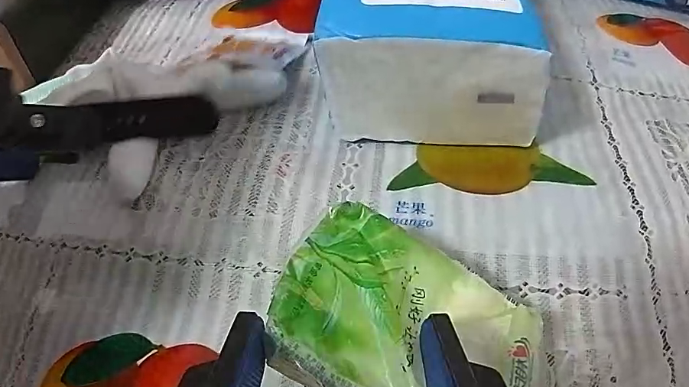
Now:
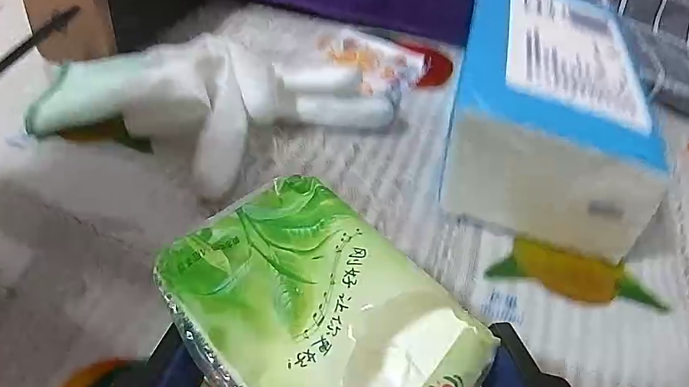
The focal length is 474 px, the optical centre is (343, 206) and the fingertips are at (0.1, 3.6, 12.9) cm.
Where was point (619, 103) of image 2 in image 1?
out of view
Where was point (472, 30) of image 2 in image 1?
out of view
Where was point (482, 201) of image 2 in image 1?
[371, 120]
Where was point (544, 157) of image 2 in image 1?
[411, 65]
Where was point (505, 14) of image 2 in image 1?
out of view
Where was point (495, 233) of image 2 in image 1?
[397, 148]
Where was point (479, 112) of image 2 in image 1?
[336, 37]
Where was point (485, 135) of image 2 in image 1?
[351, 57]
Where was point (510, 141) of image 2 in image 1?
[375, 56]
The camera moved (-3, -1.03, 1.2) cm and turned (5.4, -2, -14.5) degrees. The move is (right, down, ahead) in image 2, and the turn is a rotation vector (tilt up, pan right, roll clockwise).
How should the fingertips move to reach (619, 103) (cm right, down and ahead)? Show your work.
Match in image 1: out of view, so can't triangulate
Depth ≈ 16.3 cm
Right of the camera ≈ 11.0 cm
Down from the camera ≈ -4.1 cm
From the fingertips = (right, down, depth) - fingertips = (11.0, -4.1, 16.3) - (0.1, 3.6, 12.9) = (10.9, -7.7, 3.4) cm
Would closing now pinch that exact spot? no
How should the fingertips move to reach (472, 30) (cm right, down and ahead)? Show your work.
Match in image 1: out of view, so can't triangulate
Depth ≈ 19.4 cm
Right of the camera ≈ 5.7 cm
Down from the camera ≈ -7.8 cm
From the fingertips = (right, down, depth) - fingertips = (5.7, -7.8, 19.4) - (0.1, 3.6, 12.9) = (5.6, -11.4, 6.5) cm
Would closing now pinch that exact spot? no
